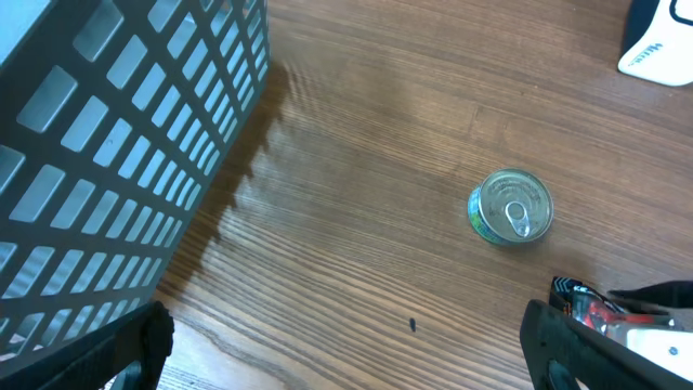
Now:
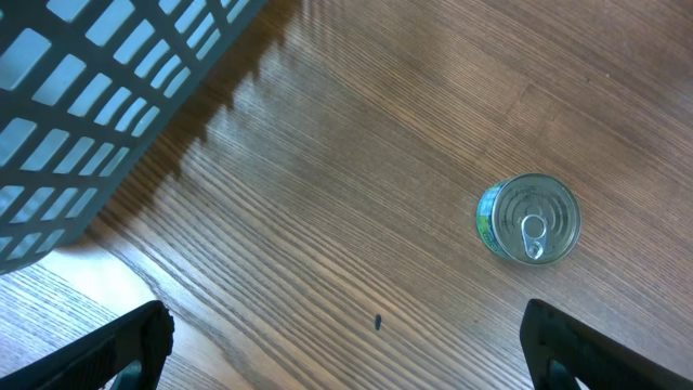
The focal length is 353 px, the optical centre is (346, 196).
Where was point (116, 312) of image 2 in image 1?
[185, 370]
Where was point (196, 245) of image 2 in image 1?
[244, 294]
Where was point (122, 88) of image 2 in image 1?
[182, 171]
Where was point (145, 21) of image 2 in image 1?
[197, 118]
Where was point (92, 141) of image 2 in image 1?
[162, 215]
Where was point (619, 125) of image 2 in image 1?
[558, 120]
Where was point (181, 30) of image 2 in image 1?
[215, 122]
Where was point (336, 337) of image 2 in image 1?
[380, 346]
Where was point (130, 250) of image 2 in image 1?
[189, 312]
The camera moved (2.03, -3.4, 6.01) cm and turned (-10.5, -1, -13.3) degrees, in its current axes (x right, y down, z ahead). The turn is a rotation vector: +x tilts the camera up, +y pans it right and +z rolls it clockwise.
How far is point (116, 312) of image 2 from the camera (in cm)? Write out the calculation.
In image 1: (185, 370)
Lens distortion: small
With the camera's turn undone = (185, 370) rotated by (10.5, 1, 13.3) degrees = (176, 258)
Shift in x = 176 - 116 = 60 px
Pixels from centre = 176 - 346 = -170 px
Depth = (focal length × move right - pixels from centre × move ahead) / shift = (353 × 2.03 - (-170) × 6.01) / 60 = (716.59 - (-1021.7)) / 60 = 1738.29 / 60 = 29.0 cm
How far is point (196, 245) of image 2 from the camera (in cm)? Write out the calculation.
In image 1: (244, 294)
Lens distortion: small
With the camera's turn undone = (244, 294) rotated by (10.5, 1, 13.3) degrees = (241, 203)
Shift in x = 241 - 196 = 45 px
Pixels from centre = 241 - 346 = -105 px
Depth = (focal length × move right - pixels from centre × move ahead) / shift = (353 × 2.03 - (-105) × 6.01) / 45 = (716.59 - (-631.05)) / 45 = 1347.64 / 45 = 29.9 cm
